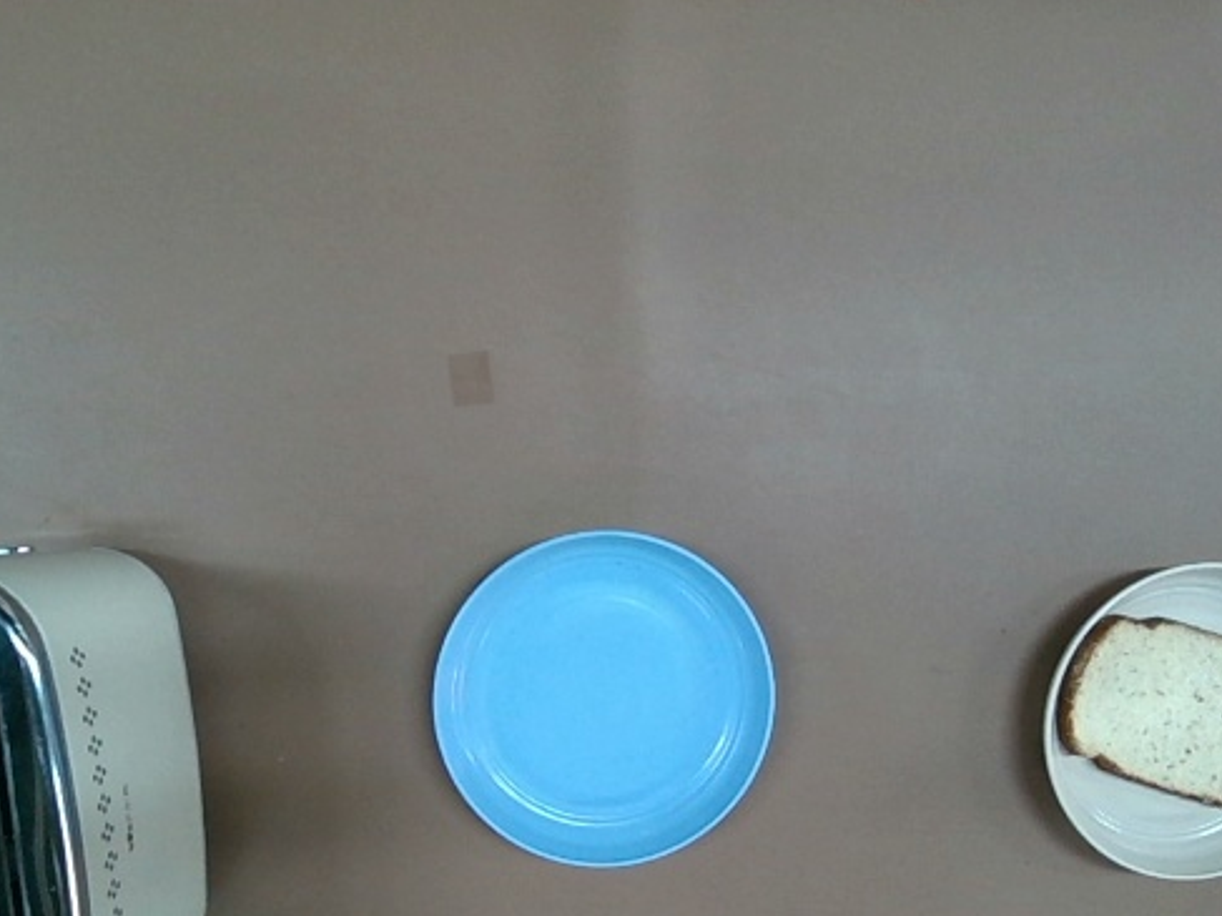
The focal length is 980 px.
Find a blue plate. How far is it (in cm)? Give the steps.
Location: (600, 693)
Endpoints: (435, 697), (774, 697)
Size in pixels = 774 - 435 = 339 px
Actual size: about 19.9 cm
Depth = focal length * actual size / size in pixels = 980 * 19.9 / 339 = 57.5 cm
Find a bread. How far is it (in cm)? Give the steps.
Location: (1170, 706)
Endpoints: (1146, 785), (1192, 628)
Size in pixels = sqrt((1192 - 1146)^2 + (785 - 628)^2) = 164 px
Actual size: about 10.0 cm
Depth = focal length * actual size / size in pixels = 980 * 10.0 / 164 = 59.8 cm
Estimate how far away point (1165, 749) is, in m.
0.594
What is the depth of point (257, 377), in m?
0.555
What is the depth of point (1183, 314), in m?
0.587
